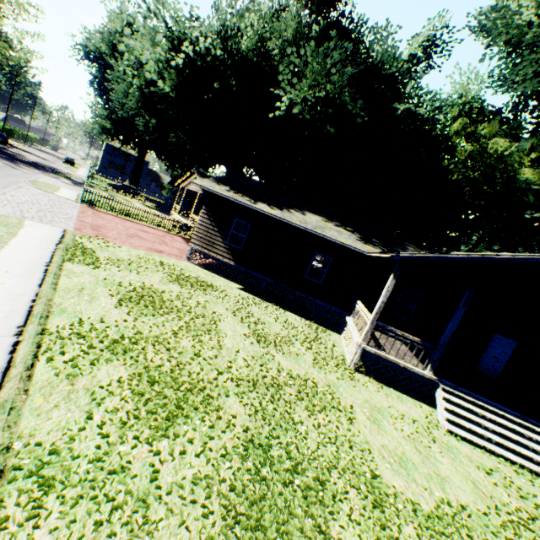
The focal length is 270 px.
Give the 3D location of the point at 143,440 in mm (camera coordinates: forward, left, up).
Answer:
(4094, 1925, -2591)

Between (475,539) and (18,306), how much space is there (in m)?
9.95

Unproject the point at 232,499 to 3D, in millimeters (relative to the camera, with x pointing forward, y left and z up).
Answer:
(3752, 522, -3183)

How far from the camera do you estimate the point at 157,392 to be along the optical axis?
5.07 meters

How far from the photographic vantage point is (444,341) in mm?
9562

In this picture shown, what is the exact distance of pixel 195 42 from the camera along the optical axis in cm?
1652

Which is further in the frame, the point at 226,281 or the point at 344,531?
the point at 226,281

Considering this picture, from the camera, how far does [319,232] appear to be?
13703mm

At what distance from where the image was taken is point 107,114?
52.9 m

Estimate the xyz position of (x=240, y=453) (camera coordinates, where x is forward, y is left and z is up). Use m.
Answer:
(4.53, 0.50, -3.08)

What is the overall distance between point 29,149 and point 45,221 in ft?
211

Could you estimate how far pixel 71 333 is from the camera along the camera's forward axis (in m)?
5.73

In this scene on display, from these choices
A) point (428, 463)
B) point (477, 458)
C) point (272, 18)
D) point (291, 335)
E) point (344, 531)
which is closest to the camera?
point (344, 531)

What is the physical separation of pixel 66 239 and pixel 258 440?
36.9 ft

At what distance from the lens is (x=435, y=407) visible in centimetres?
983

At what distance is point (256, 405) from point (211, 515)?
2537 mm

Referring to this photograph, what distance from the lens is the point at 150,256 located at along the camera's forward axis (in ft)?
46.9

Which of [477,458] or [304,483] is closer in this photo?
[304,483]

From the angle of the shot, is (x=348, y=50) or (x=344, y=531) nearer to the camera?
(x=344, y=531)

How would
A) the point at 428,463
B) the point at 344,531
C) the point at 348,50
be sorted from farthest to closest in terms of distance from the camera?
the point at 348,50
the point at 428,463
the point at 344,531

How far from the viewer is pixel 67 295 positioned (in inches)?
284

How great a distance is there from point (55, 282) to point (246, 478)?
7152 mm

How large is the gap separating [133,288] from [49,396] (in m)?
5.41
